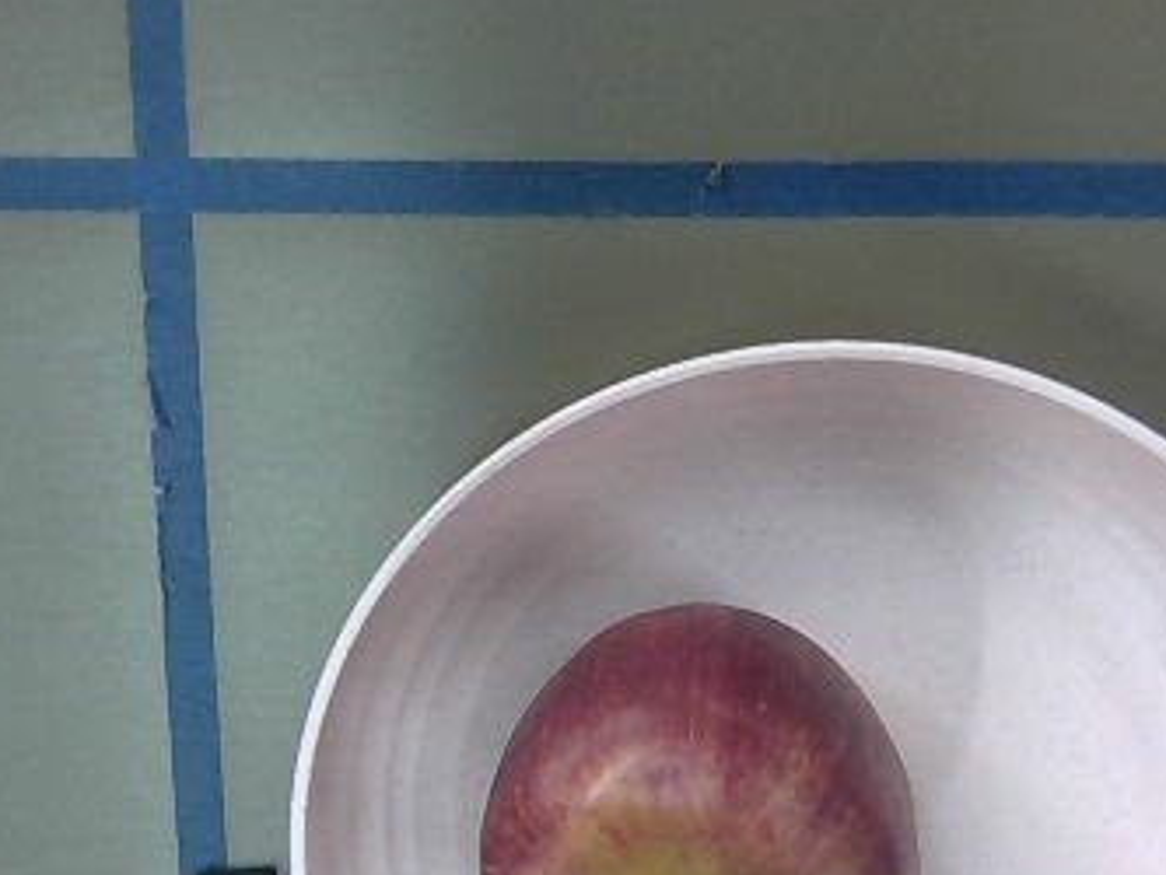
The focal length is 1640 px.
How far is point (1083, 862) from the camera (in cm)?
31.9
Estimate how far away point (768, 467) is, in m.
0.296
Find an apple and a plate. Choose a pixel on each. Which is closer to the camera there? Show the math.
Apple: at (702, 873), depth ≈ 24.7 cm
Plate: at (1104, 670), depth ≈ 30.7 cm
Depths: 24.7 < 30.7
Closer to the camera: apple
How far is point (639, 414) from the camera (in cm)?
28.0
